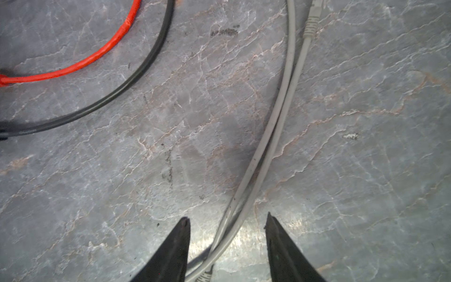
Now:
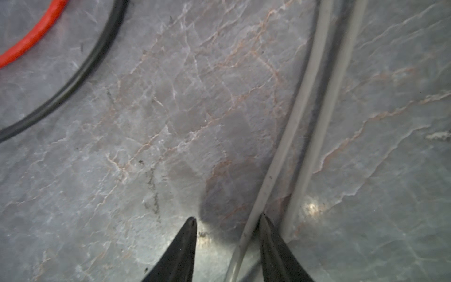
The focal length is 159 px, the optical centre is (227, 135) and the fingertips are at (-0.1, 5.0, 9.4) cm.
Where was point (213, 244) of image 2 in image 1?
[209, 204]
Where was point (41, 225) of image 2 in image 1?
[78, 190]
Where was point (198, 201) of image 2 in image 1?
[200, 173]
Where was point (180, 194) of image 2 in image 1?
[188, 168]
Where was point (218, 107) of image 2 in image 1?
[218, 111]
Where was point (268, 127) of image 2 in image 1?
[250, 125]
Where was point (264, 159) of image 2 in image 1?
[246, 146]
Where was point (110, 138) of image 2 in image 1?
[142, 127]
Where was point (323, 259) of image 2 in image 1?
[282, 215]
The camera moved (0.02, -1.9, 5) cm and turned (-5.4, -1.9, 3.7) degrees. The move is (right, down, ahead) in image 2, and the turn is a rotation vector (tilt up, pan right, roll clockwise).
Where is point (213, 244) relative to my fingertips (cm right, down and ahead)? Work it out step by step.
In image 1: (209, 204)
Lens distortion: small
Corrected for the turn = (209, 204) rotated by (5.4, 1.9, -3.7) degrees = (219, 187)
Disparity in y = 187 - 244 = -57 px
Pixels from centre = 187 - 135 = 52 px
Depth = (focal length × move down - pixels from centre × move ahead) / disparity = (159 × (-1.9) - 52 × 5) / (-57) = (-302.1 - 260) / (-57) = -562.1 / (-57) = 9.9 cm
Right of the camera ≈ -0.9 cm
Down from the camera ≈ 6.3 cm
From the fingertips = (right, down, depth) - fingertips = (-0.9, 6.3, 9.9) - (-0.1, 5.0, 9.4) = (-0.8, 1.3, 0.5) cm
Would closing now pinch that exact spot? maybe
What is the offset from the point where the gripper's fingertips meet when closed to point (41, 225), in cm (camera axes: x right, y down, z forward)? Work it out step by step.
In image 1: (78, 190)
Lens distortion: small
Corrected for the turn = (78, 190) rotated by (5.4, 1.9, -3.7) degrees = (95, 181)
Disparity in x = 95 - 41 = 54 px
Pixels from centre = 95 - 227 = -132 px
Depth = (focal length × move right - pixels from centre × move ahead) / disparity = (159 × 0.02 - (-132) × 5) / 54 = (3.18 - (-660)) / 54 = 663.18 / 54 = 12.3 cm
Right of the camera ≈ -14.5 cm
Down from the camera ≈ 6.5 cm
From the fingertips = (right, down, depth) - fingertips = (-14.5, 6.5, 12.3) - (-0.1, 5.0, 9.4) = (-14.4, 1.5, 2.9) cm
Would closing now pinch that exact spot? no
